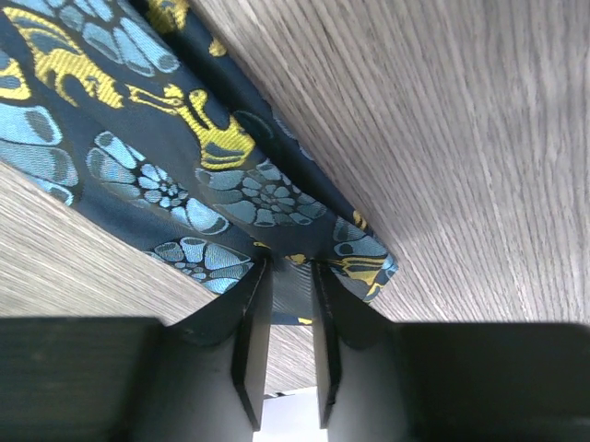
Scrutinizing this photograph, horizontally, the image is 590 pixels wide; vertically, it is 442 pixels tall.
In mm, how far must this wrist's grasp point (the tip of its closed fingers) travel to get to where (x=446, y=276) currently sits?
70

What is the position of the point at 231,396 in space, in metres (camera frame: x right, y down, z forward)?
(-0.015, 0.041, 0.083)

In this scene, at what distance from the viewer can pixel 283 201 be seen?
11.7cm

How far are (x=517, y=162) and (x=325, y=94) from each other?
0.211 ft

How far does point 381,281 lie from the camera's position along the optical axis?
0.151 metres

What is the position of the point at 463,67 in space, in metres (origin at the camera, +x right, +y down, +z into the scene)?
(0.041, -0.038, 0.088)

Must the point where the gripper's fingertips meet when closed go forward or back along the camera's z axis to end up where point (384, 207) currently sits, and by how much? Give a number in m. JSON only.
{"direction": "back", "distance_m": 0.023}

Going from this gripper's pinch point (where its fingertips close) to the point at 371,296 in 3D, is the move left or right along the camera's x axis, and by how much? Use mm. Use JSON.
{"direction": "right", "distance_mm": 36}

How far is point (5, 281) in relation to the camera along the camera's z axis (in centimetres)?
16.7

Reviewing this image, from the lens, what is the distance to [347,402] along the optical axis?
74 millimetres

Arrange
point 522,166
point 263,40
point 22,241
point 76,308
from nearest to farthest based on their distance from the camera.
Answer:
1. point 263,40
2. point 522,166
3. point 22,241
4. point 76,308

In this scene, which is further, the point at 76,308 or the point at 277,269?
the point at 76,308

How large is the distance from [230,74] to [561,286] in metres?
0.170

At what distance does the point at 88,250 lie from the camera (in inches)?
5.83

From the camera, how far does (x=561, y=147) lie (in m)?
0.106

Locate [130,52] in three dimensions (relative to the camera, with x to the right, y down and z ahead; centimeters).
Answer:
(-3.8, -3.8, 8.2)

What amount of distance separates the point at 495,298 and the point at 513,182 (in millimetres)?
79

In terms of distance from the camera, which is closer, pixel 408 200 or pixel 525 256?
pixel 408 200

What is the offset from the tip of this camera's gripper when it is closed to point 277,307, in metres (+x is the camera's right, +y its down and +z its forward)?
(-0.006, 0.022, 0.017)

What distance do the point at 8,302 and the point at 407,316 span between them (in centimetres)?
20.5

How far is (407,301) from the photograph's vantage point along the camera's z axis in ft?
0.575

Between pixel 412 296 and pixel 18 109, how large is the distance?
16.3 centimetres

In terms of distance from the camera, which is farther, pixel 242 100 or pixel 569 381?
pixel 242 100

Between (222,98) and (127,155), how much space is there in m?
0.034

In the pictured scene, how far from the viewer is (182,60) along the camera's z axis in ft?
0.279

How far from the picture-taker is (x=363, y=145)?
107 millimetres

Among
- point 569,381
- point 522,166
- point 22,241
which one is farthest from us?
point 22,241
